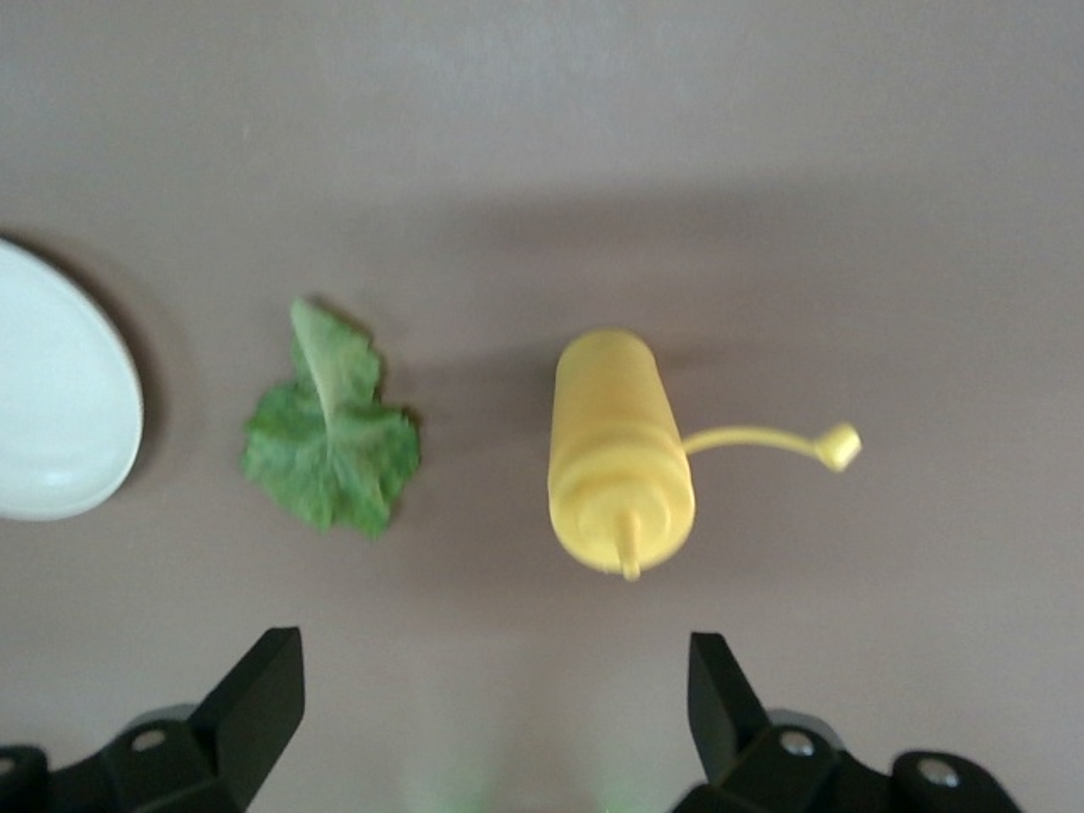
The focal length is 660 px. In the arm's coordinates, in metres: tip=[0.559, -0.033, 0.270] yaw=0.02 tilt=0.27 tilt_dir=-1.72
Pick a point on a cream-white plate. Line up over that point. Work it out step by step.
Cream-white plate: at (70, 380)
Where the gripper would land: (543, 341)
Error right in the picture: about -0.320 m
Error up in the picture: about -0.025 m
Picture right, in the arm's axes = (cos(yaw), sin(yaw)) = (cos(0.02), sin(0.02)) = (1.000, 0.020)
Picture up, in the arm's axes = (-sin(yaw), cos(yaw)) = (-0.020, 1.000)
Move = error right * picture right + error up * picture up = -0.320 * (1.000, 0.020) + (-0.025) * (-0.020, 1.000) = (-0.320, -0.031) m
New position = tip + move = (0.559, -0.033) + (-0.320, -0.031) = (0.239, -0.064) m
Distance to move = sqrt((-0.320)^2 + (-0.031)^2) = 0.321 m
Already lined up (within 0.02 m)? 0.321 >= 0.02, so no
